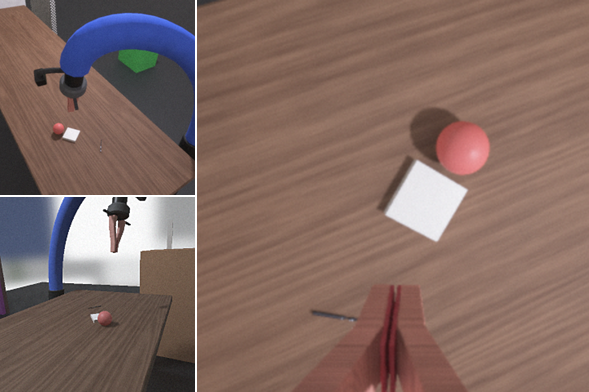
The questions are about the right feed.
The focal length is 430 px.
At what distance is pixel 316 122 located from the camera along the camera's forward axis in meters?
0.341

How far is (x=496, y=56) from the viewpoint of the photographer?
35.6 centimetres

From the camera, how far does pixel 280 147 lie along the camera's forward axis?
340mm

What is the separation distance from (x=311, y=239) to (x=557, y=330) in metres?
0.266

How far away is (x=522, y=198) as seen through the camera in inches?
15.27

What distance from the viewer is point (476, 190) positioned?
0.378m

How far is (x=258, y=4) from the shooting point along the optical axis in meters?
0.318

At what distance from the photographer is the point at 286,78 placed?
1.086 feet

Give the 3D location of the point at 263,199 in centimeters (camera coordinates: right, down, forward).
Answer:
(-10.0, 0.3, 34.6)

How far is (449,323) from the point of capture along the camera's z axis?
40.0cm

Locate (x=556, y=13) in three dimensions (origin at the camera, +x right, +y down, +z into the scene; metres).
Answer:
(0.140, -0.156, 0.358)

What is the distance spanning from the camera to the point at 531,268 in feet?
1.329

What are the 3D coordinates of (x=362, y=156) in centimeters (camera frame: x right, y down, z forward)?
(-2.4, -3.2, 35.3)
